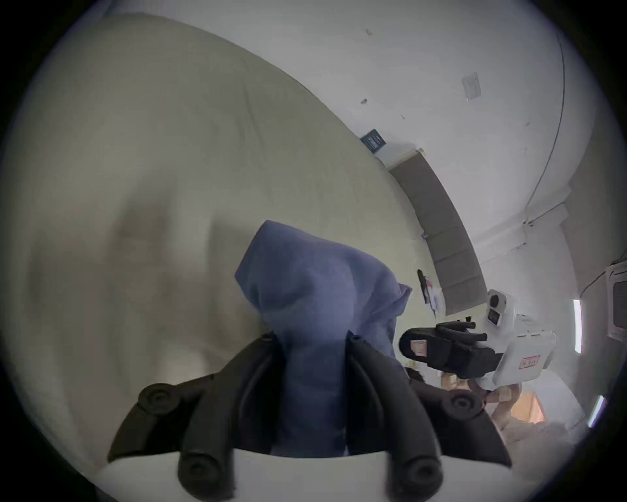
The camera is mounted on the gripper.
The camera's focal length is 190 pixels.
The spot at pixel (438, 343) lies at roughly 15.1 centimetres from the camera.
The depth of the spot at pixel (348, 206) is 37.0 centimetres.
Of the spot at pixel (456, 210) and the spot at pixel (402, 336), the shallower in depth is the spot at pixel (402, 336).
Between the spot at pixel (348, 206) and the spot at pixel (346, 187), the distance is 6.6 centimetres.
Between the spot at pixel (175, 258) and the spot at pixel (346, 187), the one that lies farther from the camera is the spot at pixel (346, 187).
The spot at pixel (458, 348) lies at roughly 13.4 centimetres from the camera.
